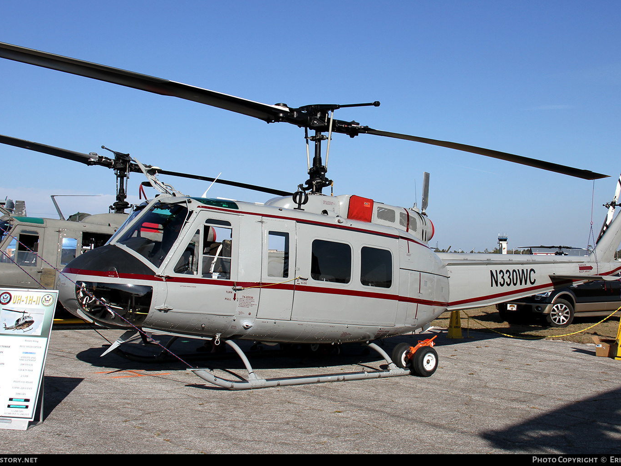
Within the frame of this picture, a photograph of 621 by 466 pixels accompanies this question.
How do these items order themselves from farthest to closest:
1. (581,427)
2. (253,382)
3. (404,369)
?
1. (404,369)
2. (253,382)
3. (581,427)

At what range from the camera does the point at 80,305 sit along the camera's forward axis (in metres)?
6.36

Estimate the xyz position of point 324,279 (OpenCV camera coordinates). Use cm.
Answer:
(22, 72, 756)

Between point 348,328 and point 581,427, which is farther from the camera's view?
point 348,328

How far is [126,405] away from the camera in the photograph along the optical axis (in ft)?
19.5

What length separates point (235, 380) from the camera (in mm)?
7485

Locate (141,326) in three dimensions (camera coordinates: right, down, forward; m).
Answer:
(-2.25, 1.24, 6.50)

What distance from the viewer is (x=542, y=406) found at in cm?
658

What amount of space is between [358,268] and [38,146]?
7.59 m

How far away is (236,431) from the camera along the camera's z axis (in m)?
5.16

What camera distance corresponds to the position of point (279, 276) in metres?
7.24

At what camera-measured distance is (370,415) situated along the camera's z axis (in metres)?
5.96

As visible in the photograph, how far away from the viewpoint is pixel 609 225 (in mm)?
12654

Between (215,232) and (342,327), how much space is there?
2.51m

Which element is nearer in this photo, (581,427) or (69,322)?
(581,427)

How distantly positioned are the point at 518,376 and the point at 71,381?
7.18 metres

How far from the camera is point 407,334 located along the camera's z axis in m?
13.2

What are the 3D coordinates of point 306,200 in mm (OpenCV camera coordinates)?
(-71, -538, 8072)

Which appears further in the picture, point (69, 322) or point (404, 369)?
point (69, 322)

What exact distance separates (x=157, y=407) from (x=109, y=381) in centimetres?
153

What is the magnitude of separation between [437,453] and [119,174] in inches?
465

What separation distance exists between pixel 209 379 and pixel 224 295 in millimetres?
1125

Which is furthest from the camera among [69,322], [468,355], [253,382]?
[69,322]
